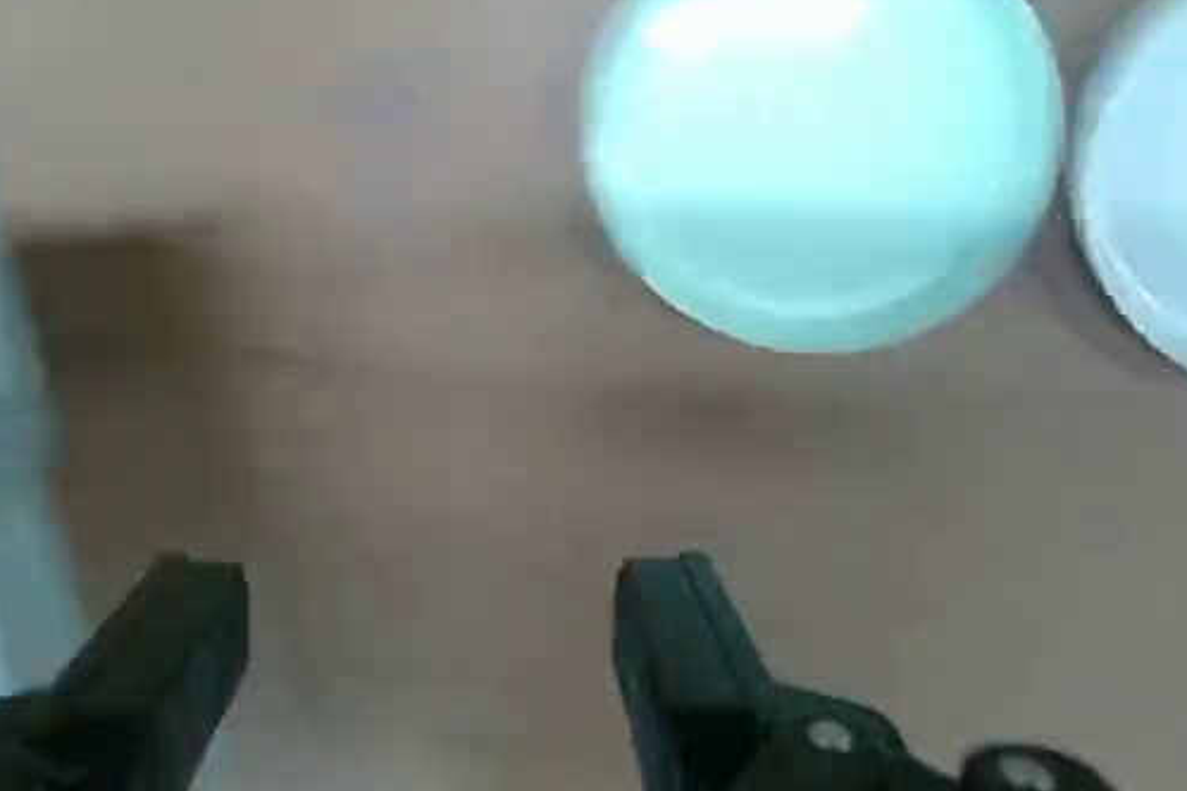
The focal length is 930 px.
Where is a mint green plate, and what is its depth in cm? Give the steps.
Pixel: (825, 115)
Edge pixels: (585, 123), (1061, 123)
Size in the image = 1061 - 585 = 476 px
Physical size ~ 19.3 cm
Distance from the camera = focal length * physical size / size in the image = 930 * 19.3 / 476 = 37.7 cm
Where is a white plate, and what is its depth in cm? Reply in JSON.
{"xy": [1164, 132], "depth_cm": 36.5}
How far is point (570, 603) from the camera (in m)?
0.468
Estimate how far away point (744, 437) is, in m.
0.432
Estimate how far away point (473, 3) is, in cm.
42.2
